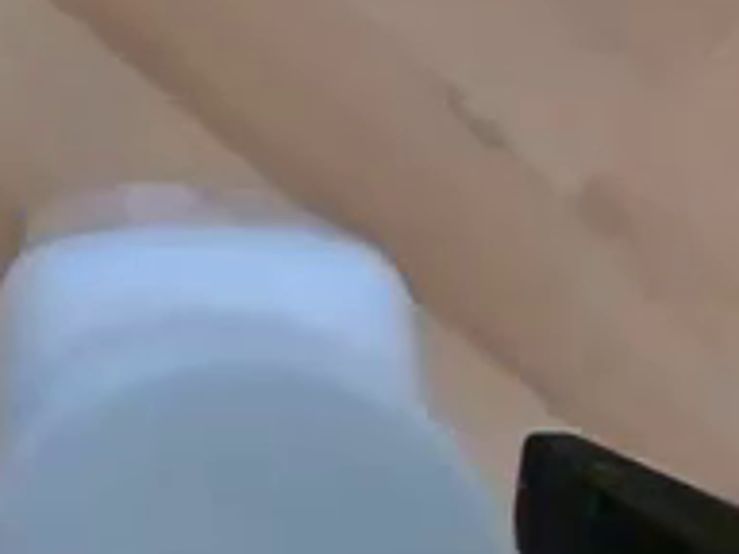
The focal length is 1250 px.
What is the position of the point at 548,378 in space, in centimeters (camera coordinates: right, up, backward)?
(2.3, -1.4, -17.8)

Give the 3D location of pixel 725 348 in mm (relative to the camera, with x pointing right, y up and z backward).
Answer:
(46, -10, -182)

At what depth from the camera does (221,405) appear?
87 mm

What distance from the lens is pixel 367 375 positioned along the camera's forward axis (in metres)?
0.092

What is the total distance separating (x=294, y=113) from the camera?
0.541 ft

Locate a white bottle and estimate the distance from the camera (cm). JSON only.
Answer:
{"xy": [213, 532], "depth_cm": 8.7}

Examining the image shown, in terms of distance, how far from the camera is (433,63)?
16.8 cm

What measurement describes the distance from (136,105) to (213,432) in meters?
0.083

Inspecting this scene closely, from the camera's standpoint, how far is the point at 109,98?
159 millimetres

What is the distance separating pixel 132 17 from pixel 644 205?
2.84 inches

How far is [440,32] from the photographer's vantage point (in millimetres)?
168

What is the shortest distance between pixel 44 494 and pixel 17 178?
0.081 m

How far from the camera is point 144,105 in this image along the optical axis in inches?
6.32

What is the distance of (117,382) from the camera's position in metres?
0.086
